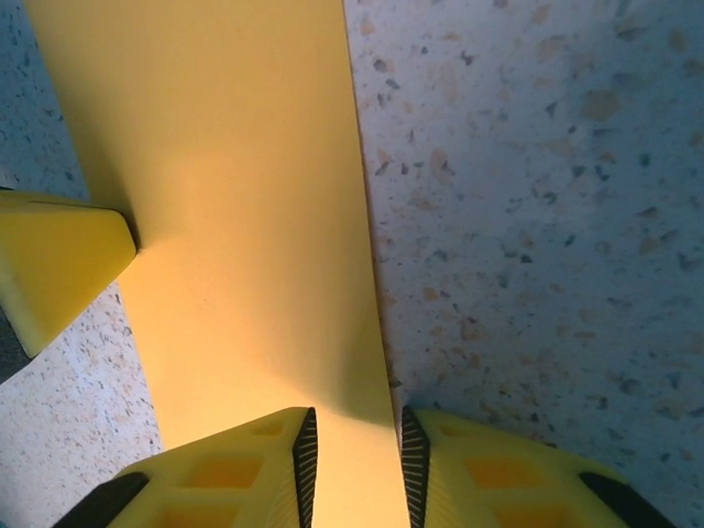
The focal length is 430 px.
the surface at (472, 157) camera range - 7 centimetres
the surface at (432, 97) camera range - 7 centimetres
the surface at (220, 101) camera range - 9 centimetres
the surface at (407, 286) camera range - 8 centimetres
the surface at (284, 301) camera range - 10 centimetres
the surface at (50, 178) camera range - 14 centimetres
